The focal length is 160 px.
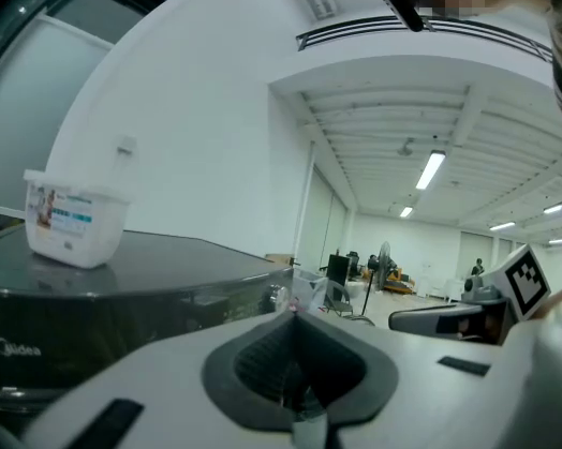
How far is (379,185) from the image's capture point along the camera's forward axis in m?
3.476

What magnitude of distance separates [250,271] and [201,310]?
0.122 m

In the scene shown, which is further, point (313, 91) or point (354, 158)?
point (354, 158)

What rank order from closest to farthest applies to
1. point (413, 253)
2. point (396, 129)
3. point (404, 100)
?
1. point (404, 100)
2. point (396, 129)
3. point (413, 253)

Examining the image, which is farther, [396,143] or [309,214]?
[309,214]

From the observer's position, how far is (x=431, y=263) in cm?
394.9

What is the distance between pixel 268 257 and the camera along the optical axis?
5.568ft

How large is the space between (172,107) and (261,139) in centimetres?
80.6

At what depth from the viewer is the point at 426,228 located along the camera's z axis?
4.257 metres

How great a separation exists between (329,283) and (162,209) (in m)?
2.200

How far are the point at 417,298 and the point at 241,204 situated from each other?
547.4 centimetres

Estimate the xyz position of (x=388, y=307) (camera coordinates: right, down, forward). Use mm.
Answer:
(2373, 1819, 2872)

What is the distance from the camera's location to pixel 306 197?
7.319 ft

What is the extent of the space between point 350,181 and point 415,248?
3338 millimetres

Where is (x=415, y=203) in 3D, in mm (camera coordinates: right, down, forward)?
(3556, -621, 3489)

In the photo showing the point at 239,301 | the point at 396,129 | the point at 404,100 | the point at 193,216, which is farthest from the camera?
the point at 396,129

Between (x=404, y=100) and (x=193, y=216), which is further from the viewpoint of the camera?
(x=404, y=100)

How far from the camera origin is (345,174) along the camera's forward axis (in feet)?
11.249

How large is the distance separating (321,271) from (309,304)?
7.604 ft

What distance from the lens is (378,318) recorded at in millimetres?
2287

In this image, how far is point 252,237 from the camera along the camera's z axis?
1.500 m

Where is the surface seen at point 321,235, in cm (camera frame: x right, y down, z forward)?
(87.4, 23.1, 343.1)

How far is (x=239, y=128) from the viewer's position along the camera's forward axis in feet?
3.942
